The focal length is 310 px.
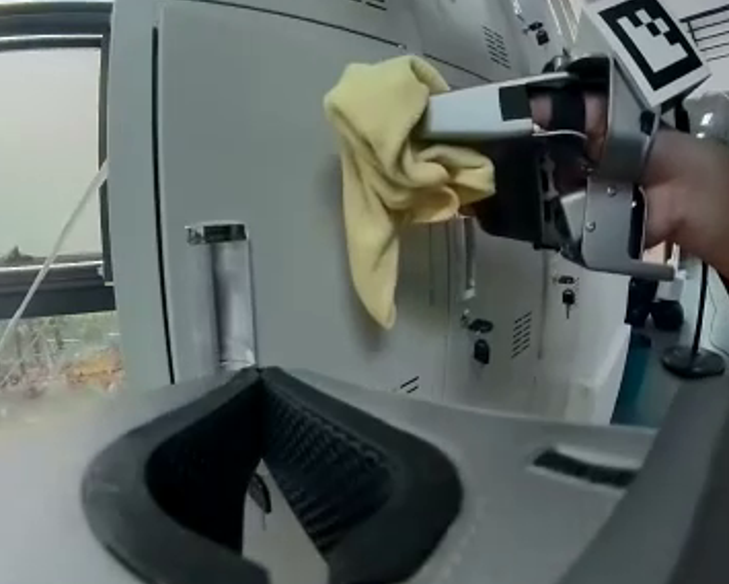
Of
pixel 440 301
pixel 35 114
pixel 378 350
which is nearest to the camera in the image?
pixel 378 350

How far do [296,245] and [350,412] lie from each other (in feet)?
0.504

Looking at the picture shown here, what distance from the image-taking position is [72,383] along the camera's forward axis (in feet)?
3.140

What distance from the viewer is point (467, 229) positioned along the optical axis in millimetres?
374

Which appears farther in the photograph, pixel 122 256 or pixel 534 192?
pixel 534 192

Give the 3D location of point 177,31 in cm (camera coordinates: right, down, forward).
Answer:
(-10.8, -16.5, 12.7)

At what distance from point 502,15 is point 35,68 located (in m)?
1.253

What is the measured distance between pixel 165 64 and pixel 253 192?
103 millimetres

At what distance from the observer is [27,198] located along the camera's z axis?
0.565 metres

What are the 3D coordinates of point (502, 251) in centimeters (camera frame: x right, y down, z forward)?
(19.1, -4.9, 44.3)

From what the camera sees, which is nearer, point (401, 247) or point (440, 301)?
point (401, 247)

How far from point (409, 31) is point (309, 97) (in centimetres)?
18.6

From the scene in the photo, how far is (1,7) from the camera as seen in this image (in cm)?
22.3

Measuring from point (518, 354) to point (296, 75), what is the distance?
0.520 m

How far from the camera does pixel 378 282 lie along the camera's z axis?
0.691 ft

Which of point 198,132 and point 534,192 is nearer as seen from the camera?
point 198,132

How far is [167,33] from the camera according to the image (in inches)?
4.74

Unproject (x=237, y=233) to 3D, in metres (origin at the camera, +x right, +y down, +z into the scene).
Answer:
(-0.078, -0.035, 0.181)

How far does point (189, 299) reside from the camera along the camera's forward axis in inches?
6.52

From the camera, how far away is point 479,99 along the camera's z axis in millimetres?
157

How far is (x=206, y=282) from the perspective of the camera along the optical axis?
0.170m

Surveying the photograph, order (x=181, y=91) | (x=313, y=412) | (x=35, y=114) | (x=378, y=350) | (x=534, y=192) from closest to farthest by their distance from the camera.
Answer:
(x=313, y=412) → (x=181, y=91) → (x=534, y=192) → (x=378, y=350) → (x=35, y=114)

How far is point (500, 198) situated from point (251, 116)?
0.187 metres
